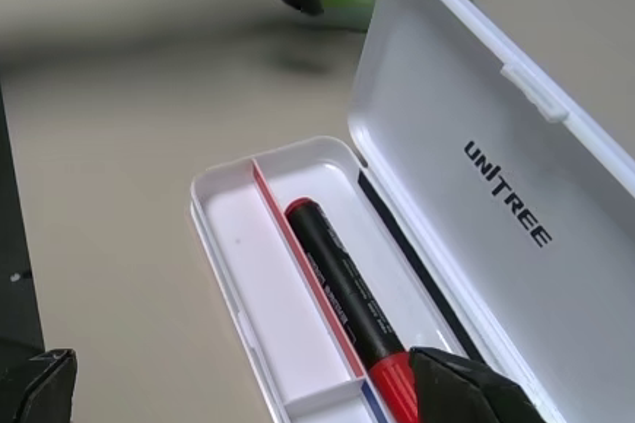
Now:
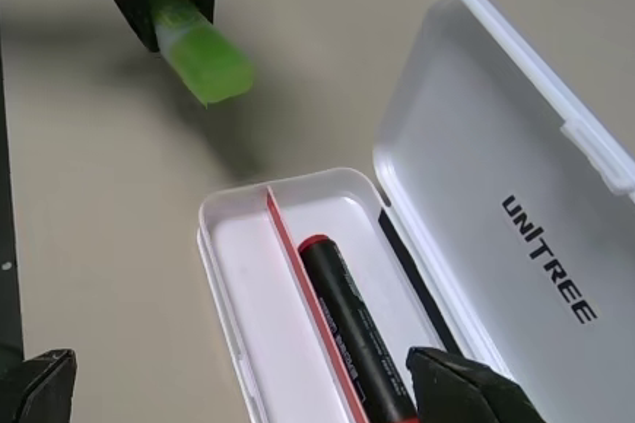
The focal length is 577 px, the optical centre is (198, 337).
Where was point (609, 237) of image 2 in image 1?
[553, 164]
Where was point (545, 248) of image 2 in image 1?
[504, 184]
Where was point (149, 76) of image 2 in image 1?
[136, 72]
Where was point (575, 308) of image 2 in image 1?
[534, 234]
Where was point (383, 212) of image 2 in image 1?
[361, 173]
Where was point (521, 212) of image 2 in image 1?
[481, 154]
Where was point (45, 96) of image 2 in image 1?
[41, 99]
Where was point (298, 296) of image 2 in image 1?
[289, 257]
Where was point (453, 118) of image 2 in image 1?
[414, 78]
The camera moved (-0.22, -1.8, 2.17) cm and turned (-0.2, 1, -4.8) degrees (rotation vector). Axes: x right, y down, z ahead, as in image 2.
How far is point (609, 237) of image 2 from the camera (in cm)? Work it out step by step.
Match in image 1: (553, 164)
Lens distortion: too large to triangulate
Depth by eye ≈ 16.2 cm
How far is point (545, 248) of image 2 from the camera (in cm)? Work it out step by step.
Match in image 1: (504, 184)
Lens distortion: small
With the camera's turn undone = (504, 184) rotated by (0.2, -1, 4.8) degrees = (503, 209)
Shift in x = 503 - 545 = -42 px
Pixels from centre = 503 - 198 = 305 px
Depth = (focal length · move right - pixels from centre · move ahead) / shift = (577 · (-0.22) - 305 · 2.17) / (-42) = (-126.94 - 661.85) / (-42) = -788.79 / (-42) = 18.8 cm
